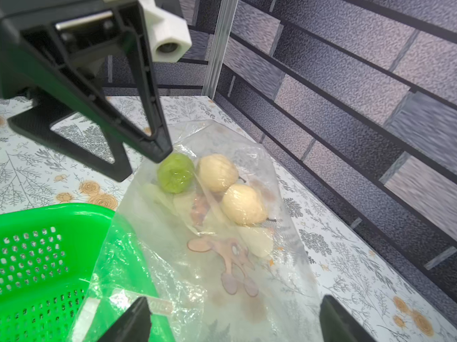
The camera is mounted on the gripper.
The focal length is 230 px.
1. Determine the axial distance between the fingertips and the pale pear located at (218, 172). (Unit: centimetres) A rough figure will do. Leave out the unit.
33
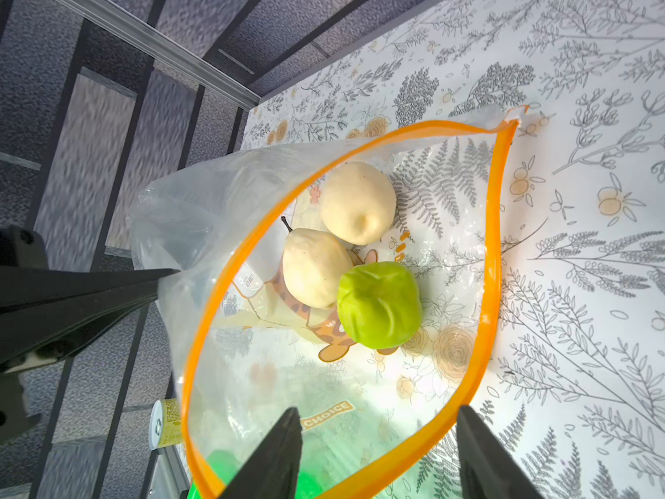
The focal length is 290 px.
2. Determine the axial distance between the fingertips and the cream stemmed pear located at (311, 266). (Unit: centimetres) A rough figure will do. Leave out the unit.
18
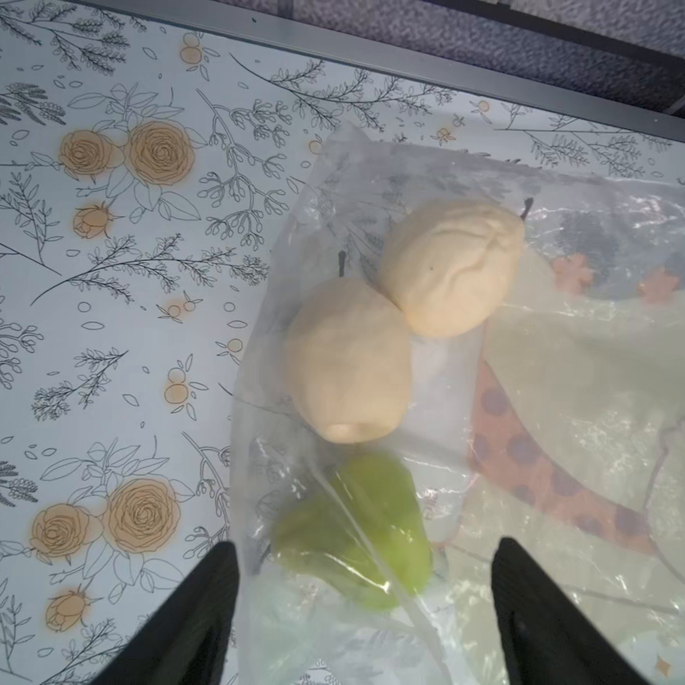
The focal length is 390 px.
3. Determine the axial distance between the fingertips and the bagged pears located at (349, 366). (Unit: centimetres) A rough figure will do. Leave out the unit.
9
